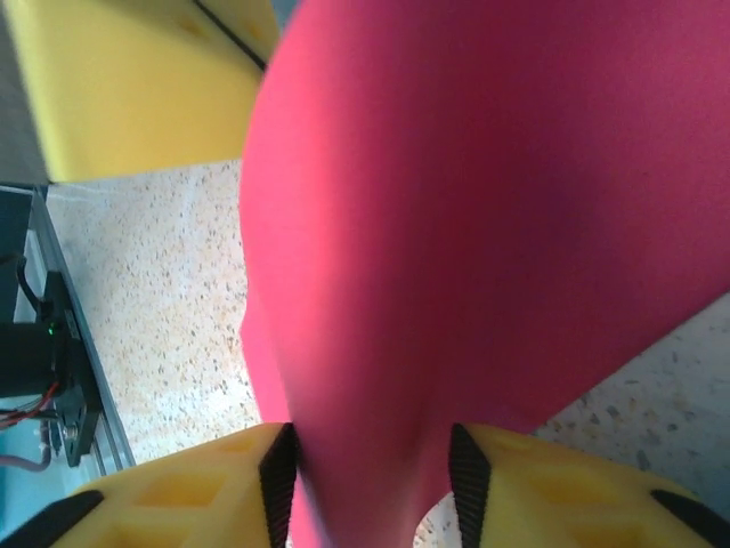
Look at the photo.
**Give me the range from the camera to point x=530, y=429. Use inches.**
About 3.9 in

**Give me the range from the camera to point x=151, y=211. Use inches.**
About 10.8 in

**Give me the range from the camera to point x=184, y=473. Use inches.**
About 2.8 in

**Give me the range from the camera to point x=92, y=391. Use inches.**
About 13.2 in

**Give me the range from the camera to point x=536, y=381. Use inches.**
About 3.8 in

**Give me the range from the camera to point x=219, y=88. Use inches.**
About 2.9 in

